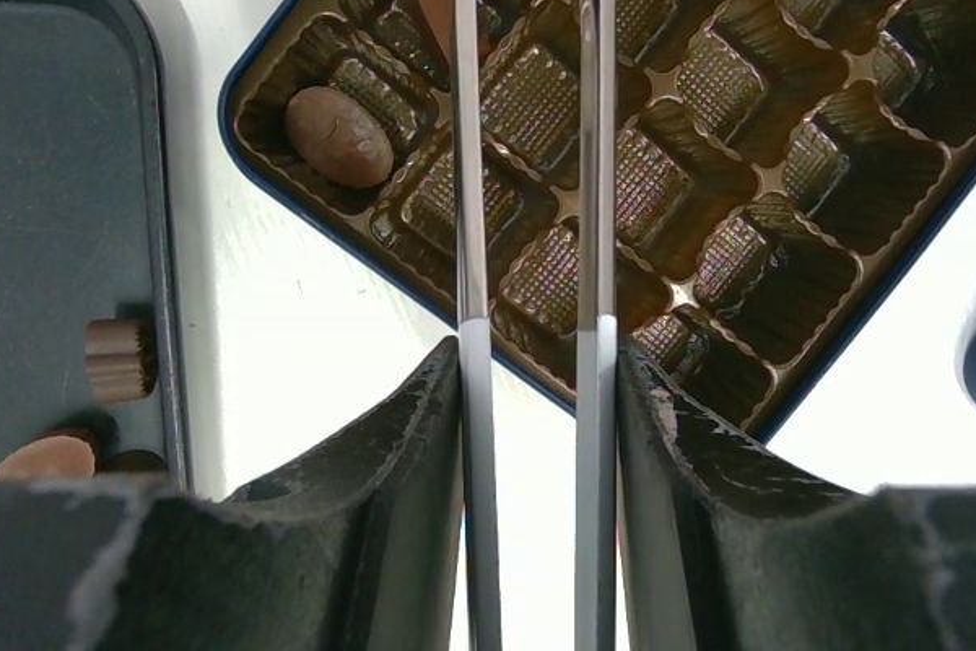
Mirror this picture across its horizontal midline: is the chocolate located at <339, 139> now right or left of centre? left
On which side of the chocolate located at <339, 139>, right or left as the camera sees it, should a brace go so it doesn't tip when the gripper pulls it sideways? right
